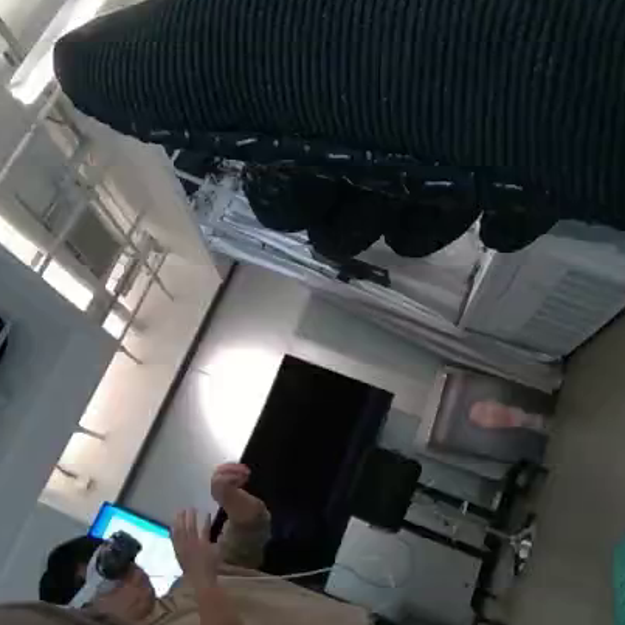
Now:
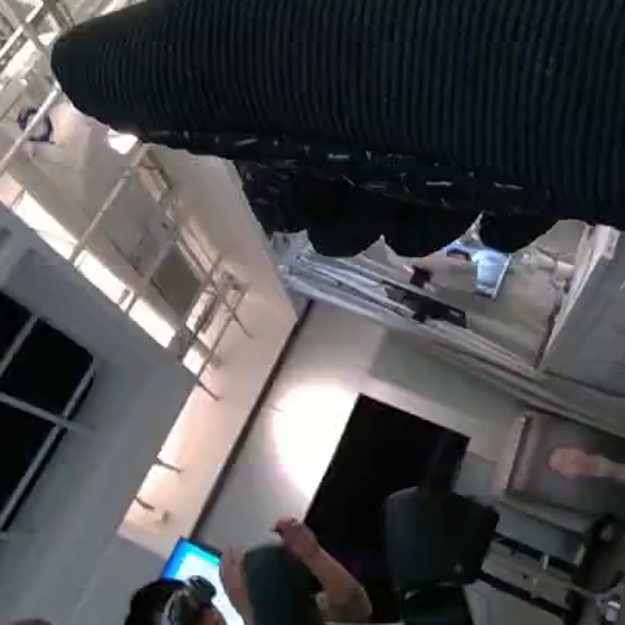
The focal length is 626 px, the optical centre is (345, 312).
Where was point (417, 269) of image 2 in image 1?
hidden
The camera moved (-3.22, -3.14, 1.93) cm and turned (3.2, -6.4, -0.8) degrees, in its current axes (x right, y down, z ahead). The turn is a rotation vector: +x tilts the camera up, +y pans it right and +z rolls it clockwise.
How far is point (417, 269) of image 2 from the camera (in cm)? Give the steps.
Match in image 1: hidden, so can't triangulate
Depth by eye ≈ 366.6 cm
